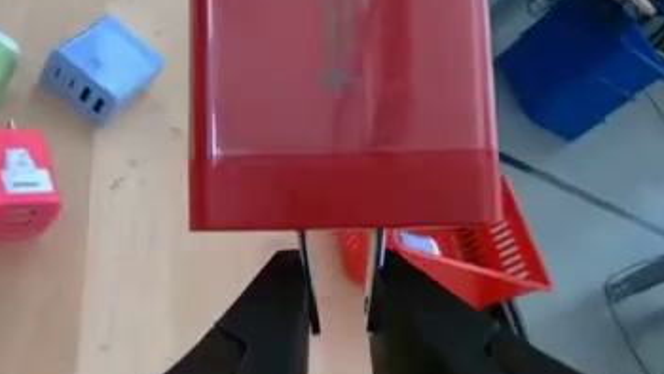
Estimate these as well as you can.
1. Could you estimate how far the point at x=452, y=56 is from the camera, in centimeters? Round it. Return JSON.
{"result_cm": 9}
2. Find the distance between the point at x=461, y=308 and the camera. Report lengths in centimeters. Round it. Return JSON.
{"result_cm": 8}
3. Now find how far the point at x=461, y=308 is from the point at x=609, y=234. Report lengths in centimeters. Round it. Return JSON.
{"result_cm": 319}
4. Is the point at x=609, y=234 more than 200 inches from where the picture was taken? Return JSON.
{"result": false}
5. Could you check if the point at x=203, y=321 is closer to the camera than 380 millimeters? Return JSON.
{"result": true}
